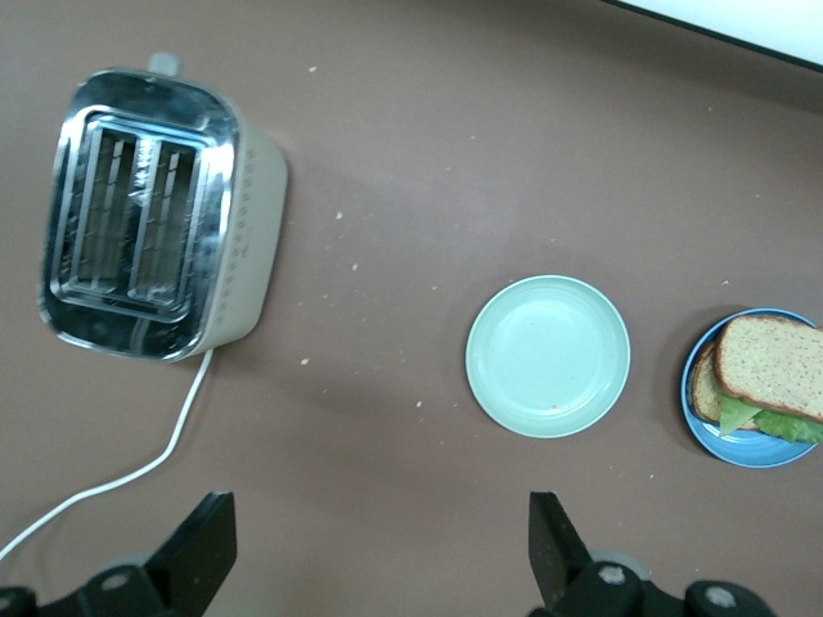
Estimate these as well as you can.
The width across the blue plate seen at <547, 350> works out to 8in.
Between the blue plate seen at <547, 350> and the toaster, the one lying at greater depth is the blue plate.
